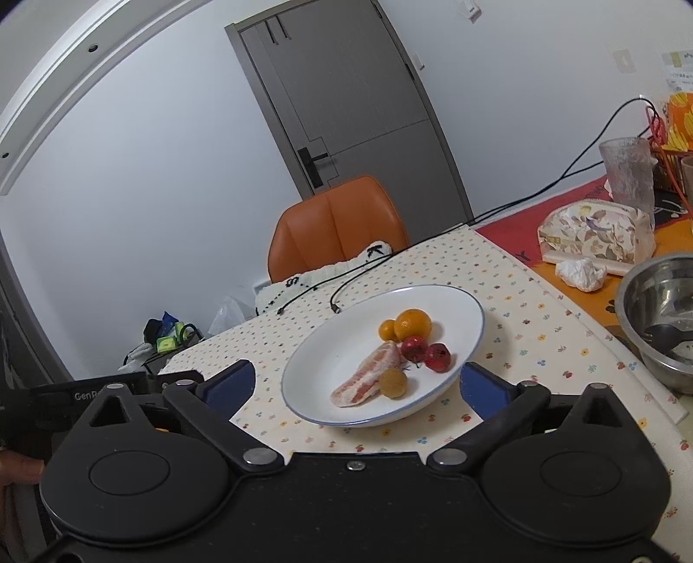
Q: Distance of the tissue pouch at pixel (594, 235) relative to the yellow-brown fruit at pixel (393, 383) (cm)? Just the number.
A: 26.5
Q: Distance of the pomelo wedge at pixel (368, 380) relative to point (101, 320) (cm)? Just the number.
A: 251.7
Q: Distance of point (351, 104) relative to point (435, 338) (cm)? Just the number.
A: 164.9
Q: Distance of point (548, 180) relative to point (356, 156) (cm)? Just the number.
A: 106.9
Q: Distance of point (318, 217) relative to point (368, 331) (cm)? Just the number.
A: 71.0
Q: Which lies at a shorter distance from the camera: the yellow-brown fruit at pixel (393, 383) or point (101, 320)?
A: yellow-brown fruit at pixel (393, 383)
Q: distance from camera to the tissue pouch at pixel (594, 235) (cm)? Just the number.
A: 27.9
